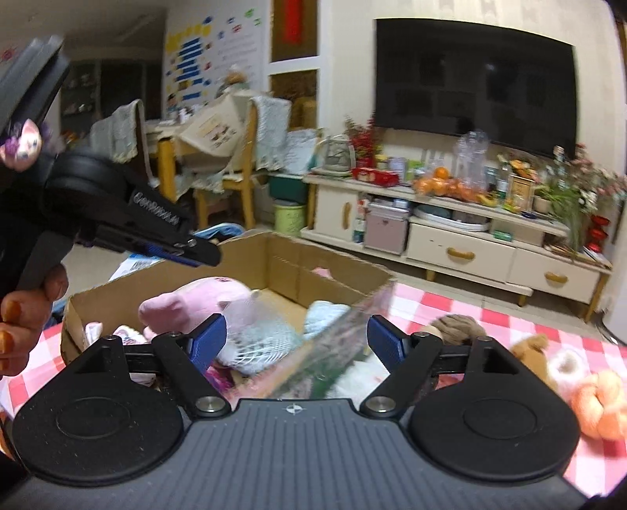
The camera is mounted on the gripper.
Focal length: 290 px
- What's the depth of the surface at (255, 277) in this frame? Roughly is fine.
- about 0.4 m
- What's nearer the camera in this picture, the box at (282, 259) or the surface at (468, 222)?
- the box at (282, 259)
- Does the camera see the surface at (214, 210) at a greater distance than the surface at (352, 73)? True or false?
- true
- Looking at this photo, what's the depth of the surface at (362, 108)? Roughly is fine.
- about 1.5 m
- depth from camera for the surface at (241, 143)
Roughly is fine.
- about 1.5 m
